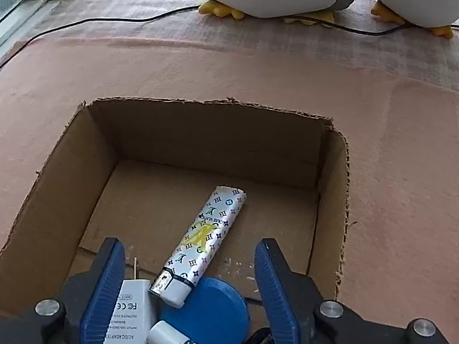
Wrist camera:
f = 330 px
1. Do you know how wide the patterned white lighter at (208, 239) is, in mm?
22
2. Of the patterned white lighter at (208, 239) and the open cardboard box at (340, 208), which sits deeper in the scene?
patterned white lighter
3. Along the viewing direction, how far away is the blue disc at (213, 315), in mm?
159
